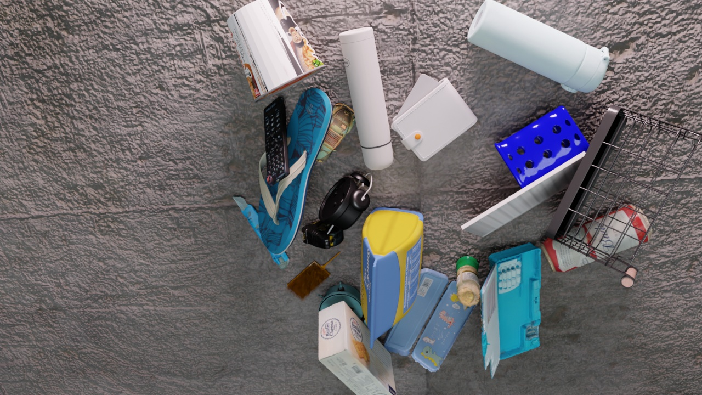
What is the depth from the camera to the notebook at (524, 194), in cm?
82.3
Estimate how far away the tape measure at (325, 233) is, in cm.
90.6
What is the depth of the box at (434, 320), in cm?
99.2
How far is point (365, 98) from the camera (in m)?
0.78
